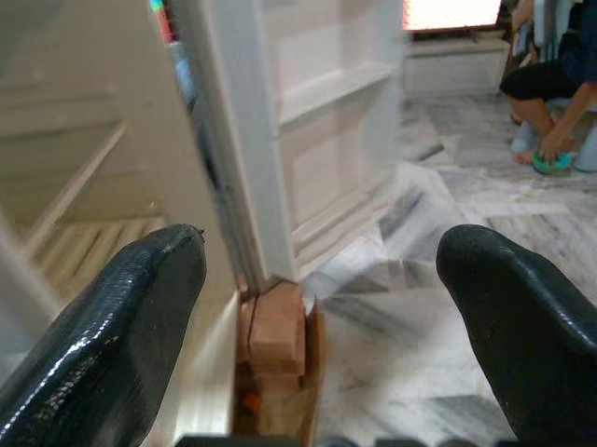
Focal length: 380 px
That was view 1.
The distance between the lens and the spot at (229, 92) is 53.6 cm.
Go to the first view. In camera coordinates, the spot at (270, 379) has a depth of 81.5 cm.
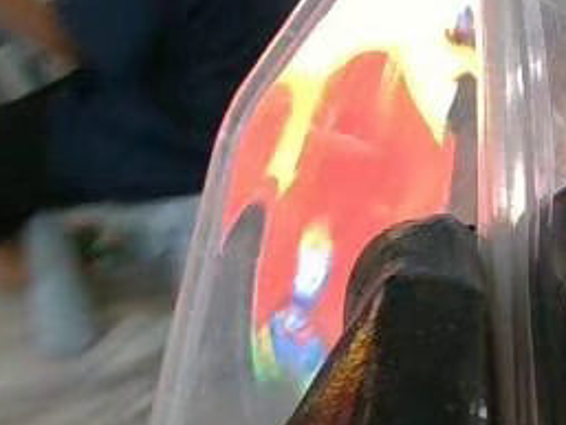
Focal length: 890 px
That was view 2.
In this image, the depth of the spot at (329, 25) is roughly 18.8 cm.
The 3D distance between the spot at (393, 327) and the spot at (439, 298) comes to 0.5 cm.
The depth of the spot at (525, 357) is 7.7 cm.
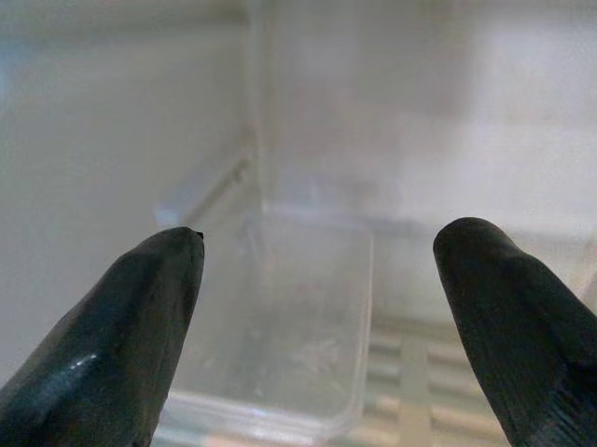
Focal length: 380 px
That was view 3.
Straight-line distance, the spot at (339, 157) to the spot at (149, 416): 27.4 cm.
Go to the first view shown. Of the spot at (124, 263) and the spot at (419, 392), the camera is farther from the spot at (419, 392).
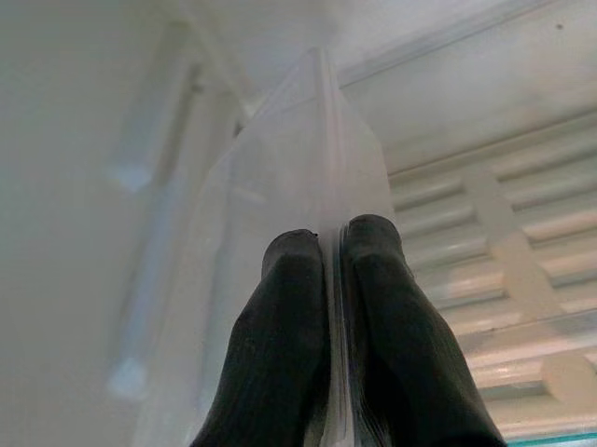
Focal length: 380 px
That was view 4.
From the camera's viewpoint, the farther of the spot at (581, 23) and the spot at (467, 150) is the spot at (467, 150).
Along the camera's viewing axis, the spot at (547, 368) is 23.9 cm out.
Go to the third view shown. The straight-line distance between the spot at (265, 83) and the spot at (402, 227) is 17.3 cm.
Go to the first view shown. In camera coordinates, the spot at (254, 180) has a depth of 61.7 cm.
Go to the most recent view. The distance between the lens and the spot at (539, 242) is 28.3 cm.
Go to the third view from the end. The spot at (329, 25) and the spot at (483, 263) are 11.2 cm apart.
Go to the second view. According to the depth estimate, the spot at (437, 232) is 8.2 cm from the camera.
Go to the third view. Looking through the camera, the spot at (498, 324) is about 7.3 cm away.
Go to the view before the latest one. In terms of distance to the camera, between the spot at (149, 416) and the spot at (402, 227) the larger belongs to the spot at (402, 227).
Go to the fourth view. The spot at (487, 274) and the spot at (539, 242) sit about 4.6 cm from each other.
